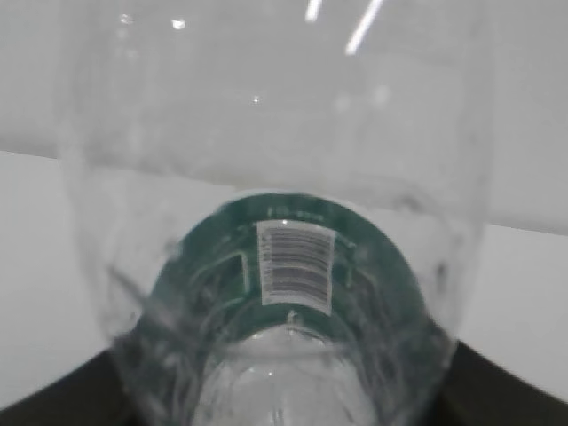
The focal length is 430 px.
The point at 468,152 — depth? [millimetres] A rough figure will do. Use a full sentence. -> The estimated depth of the point at 468,152 from the camera is 359 millimetres.
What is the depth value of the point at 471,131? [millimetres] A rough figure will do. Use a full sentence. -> The point at 471,131 lies at roughly 353 millimetres from the camera.
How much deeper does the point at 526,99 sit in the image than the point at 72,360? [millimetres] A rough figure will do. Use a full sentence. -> The depth of the point at 526,99 exceeds that of the point at 72,360 by 97 millimetres.
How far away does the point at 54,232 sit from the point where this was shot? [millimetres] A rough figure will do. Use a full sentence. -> The z-distance from the camera to the point at 54,232 is 328 millimetres.
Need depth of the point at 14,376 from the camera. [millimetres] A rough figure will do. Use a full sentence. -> The depth at the point at 14,376 is 227 millimetres.
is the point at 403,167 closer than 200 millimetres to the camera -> Nope
